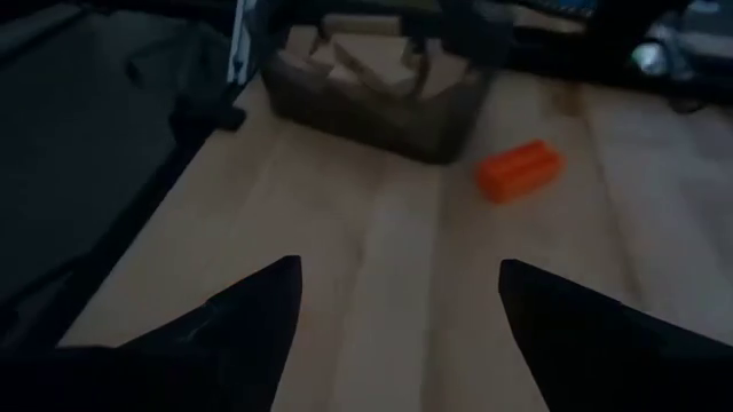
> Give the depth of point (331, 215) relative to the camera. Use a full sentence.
Point (331, 215) has a depth from the camera of 268 millimeters.
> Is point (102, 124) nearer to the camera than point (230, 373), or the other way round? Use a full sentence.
Between point (102, 124) and point (230, 373), the nearer to the camera turns out to be point (230, 373).
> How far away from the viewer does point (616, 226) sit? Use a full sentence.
The scene depth at point (616, 226) is 279 millimeters.
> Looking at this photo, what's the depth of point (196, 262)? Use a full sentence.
Along the camera's viewing axis, point (196, 262) is 237 millimeters out.
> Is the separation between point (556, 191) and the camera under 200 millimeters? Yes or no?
No.
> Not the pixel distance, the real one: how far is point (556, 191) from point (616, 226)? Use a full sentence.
Going straight from point (556, 191) to point (616, 226) covers 50 millimeters.
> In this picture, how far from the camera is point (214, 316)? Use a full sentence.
Looking through the camera, point (214, 316) is about 68 millimeters away.
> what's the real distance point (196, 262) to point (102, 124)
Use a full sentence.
From point (196, 262) to point (102, 124) it is 175 millimeters.
